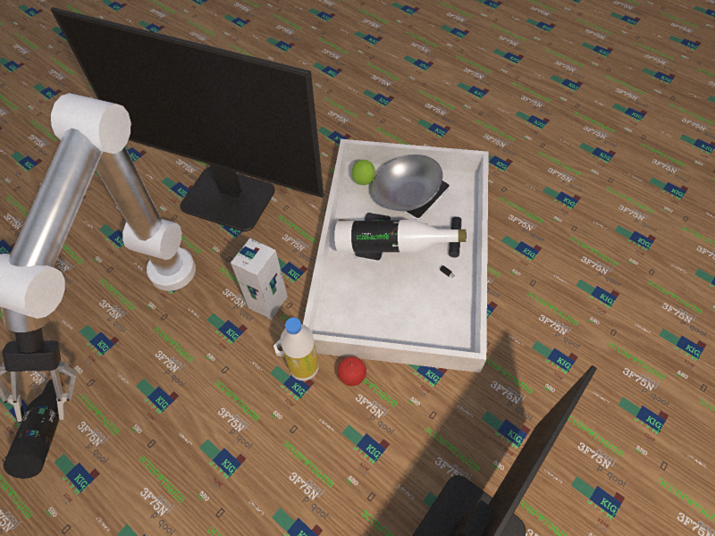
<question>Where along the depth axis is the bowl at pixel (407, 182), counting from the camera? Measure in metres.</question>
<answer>1.49 meters from the camera.</answer>
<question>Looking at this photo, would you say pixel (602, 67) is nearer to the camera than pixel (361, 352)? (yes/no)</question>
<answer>no</answer>
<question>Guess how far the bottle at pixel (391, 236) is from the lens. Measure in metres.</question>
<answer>Its depth is about 1.25 meters.</answer>
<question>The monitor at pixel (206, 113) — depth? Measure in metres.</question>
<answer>It's about 1.21 meters away.</answer>
